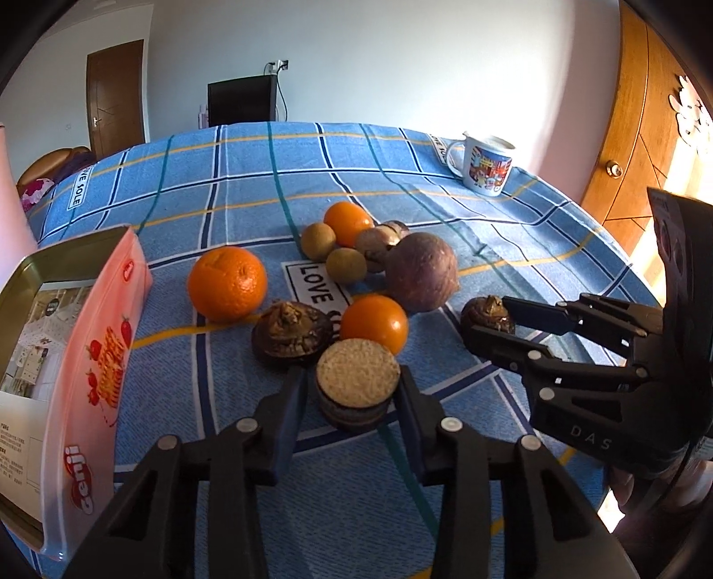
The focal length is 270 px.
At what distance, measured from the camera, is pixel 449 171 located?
42.4 cm

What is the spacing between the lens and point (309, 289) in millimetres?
177

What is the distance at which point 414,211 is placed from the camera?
284mm

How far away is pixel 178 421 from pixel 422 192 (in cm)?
34.7

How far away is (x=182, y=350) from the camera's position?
0.129 metres

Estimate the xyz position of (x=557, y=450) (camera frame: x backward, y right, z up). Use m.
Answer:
(-0.107, 0.122, -0.085)

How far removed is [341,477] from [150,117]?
14.742 feet

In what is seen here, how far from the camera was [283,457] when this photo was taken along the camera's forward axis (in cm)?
7.3

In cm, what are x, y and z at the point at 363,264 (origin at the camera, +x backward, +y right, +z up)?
(-17.6, 0.9, 2.6)

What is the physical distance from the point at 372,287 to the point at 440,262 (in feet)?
0.180

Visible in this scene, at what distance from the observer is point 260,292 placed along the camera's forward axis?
0.146 metres

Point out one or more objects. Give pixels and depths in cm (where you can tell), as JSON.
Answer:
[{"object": "big purple fruit", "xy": [421, 272], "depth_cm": 14.6}, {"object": "open pink tin box", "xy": [67, 339]}, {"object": "printed mug", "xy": [484, 165], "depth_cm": 35.9}, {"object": "blue checked tablecloth", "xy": [250, 187], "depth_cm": 28.5}]

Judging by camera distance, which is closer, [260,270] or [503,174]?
[260,270]

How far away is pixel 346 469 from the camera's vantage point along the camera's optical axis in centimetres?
10.0

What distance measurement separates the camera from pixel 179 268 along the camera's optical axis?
17.6 cm

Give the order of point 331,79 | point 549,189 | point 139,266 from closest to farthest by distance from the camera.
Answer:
point 139,266, point 549,189, point 331,79

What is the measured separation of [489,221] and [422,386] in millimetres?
265

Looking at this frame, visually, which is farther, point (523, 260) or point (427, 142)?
point (427, 142)
